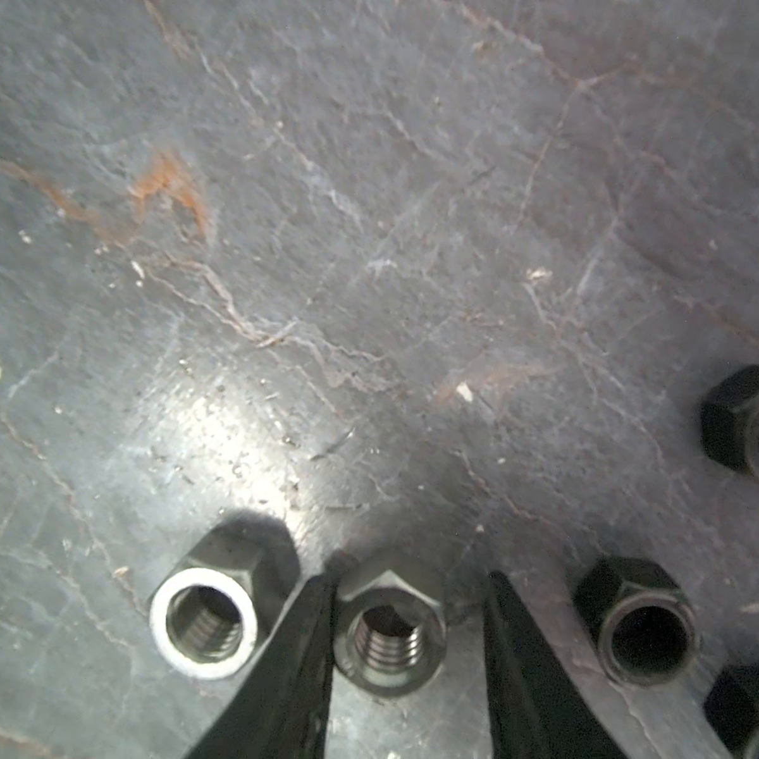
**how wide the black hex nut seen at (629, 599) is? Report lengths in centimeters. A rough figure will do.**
2 centimeters wide.

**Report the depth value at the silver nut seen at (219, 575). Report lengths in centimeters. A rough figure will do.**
Close to 9 centimeters.

